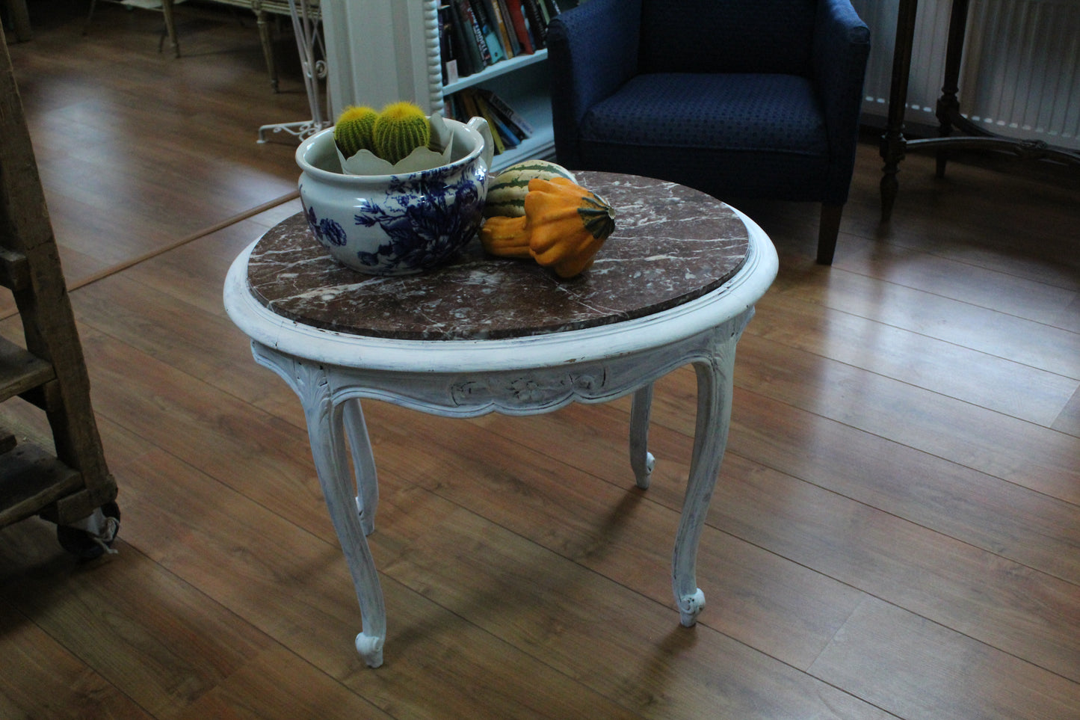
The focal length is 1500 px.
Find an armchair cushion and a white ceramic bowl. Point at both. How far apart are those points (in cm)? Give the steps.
Armchair cushion: at (711, 132), depth ≈ 299.2 cm
White ceramic bowl: at (395, 205), depth ≈ 178.3 cm
Gap across the image ≈ 58.0 cm
Depth gap = 299.2 − 178.3 = 120.9 cm
Total distance = √(gap across the image² + depth gap²) = √(58.0² + 120.9²) = 134.1 cm
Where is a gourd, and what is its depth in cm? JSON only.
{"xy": [553, 227], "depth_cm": 180.7}
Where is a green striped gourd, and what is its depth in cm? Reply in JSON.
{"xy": [519, 186], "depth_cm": 190.7}
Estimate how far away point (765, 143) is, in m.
2.96
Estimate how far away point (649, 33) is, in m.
3.33
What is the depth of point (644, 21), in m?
3.32
